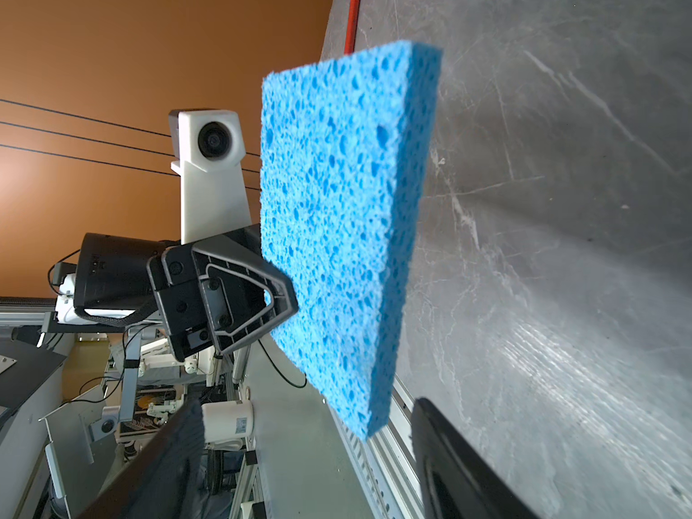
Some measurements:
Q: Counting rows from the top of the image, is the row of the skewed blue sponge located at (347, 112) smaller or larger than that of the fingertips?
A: The row number is smaller for the skewed blue sponge located at (347, 112).
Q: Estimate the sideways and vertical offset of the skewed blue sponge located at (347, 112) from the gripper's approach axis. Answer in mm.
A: Go 12 mm to the right and 79 mm up.
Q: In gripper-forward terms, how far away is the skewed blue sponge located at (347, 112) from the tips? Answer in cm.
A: That'd be 4 cm.
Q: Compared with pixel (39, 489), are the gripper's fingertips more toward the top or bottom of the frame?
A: The gripper's fingertips are nearer the top of the frame than pixel (39, 489).
